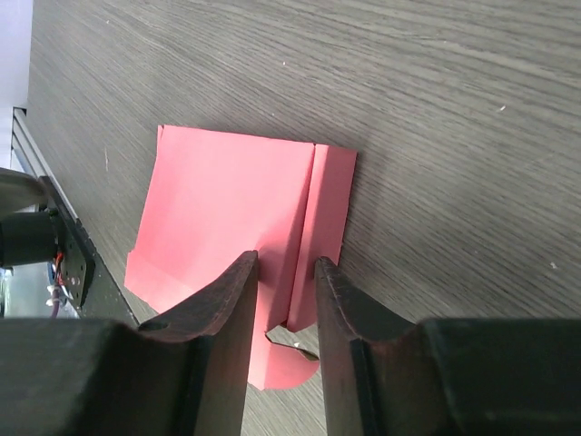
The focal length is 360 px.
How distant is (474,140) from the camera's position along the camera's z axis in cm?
12.4

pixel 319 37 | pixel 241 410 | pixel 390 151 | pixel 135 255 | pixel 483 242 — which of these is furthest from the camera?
pixel 135 255

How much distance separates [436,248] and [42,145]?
55.3cm

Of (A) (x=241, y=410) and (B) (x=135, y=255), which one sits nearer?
(A) (x=241, y=410)

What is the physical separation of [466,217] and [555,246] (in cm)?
2.8

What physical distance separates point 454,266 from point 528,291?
0.079 feet

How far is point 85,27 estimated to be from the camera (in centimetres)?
35.9

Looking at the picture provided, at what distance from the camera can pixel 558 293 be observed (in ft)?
0.360

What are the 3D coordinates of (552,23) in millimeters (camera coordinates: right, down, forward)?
(79, -59, 107)

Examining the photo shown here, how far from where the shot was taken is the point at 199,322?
75mm

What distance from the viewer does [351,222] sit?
0.160 m

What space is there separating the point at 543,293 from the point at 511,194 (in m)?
0.033

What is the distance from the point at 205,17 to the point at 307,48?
0.303ft

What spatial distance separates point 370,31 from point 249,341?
13.1cm

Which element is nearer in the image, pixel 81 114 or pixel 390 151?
pixel 390 151

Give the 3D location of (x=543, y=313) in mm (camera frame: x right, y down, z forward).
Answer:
(81, 31, 113)

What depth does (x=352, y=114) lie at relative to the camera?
0.512 feet

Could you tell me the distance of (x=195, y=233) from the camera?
179mm

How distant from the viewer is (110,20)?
12.50 inches

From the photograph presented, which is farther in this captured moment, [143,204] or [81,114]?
[81,114]

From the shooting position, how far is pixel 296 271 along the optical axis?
0.145 metres

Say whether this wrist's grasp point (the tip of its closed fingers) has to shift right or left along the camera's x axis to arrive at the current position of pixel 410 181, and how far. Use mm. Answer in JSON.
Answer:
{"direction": "right", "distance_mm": 50}

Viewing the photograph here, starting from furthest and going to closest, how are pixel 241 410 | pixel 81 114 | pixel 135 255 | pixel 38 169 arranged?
1. pixel 38 169
2. pixel 81 114
3. pixel 135 255
4. pixel 241 410

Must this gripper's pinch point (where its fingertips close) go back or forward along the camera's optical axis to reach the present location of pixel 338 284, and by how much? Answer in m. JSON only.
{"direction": "back", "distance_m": 0.045}

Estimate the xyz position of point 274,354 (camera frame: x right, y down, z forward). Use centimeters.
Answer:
(-0.7, 5.6, 14.5)

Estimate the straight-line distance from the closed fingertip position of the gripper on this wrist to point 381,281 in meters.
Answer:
0.042

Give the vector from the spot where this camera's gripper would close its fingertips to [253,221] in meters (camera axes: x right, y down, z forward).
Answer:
(-0.014, -0.016, 0.005)
